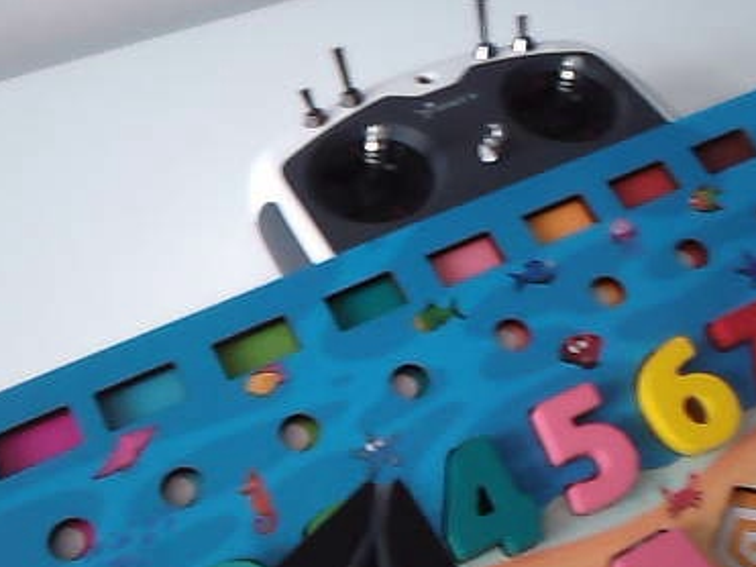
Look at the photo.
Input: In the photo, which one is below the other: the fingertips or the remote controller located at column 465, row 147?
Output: the fingertips
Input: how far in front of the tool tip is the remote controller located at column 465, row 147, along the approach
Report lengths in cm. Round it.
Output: 25 cm
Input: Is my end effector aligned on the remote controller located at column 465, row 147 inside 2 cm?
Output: yes
